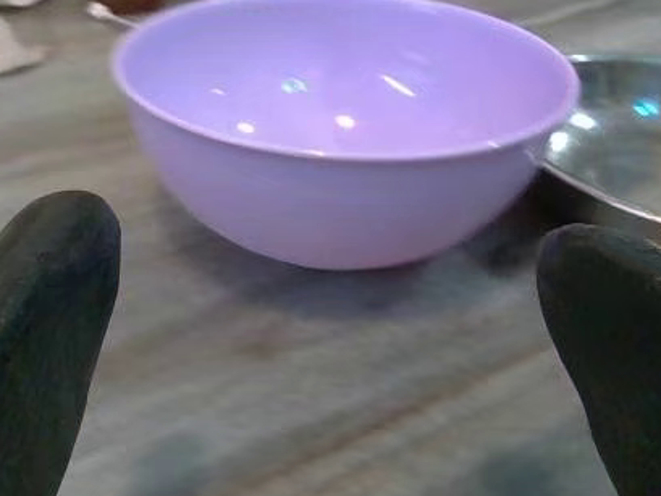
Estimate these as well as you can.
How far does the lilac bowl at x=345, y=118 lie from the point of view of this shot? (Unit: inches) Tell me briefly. The depth of the lilac bowl at x=345, y=118 is 9.8 inches.
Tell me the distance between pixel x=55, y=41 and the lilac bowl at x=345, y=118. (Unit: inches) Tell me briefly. The vector from pixel x=55, y=41 to the lilac bowl at x=345, y=118 has a length of 8.6 inches.
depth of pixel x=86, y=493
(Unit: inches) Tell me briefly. Pixel x=86, y=493 appears at a camera distance of 5.5 inches.
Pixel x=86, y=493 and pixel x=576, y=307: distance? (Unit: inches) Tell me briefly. Going straight from pixel x=86, y=493 to pixel x=576, y=307 covers 4.2 inches.
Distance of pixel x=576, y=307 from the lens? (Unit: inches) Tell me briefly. The range from the camera to pixel x=576, y=307 is 3.7 inches.
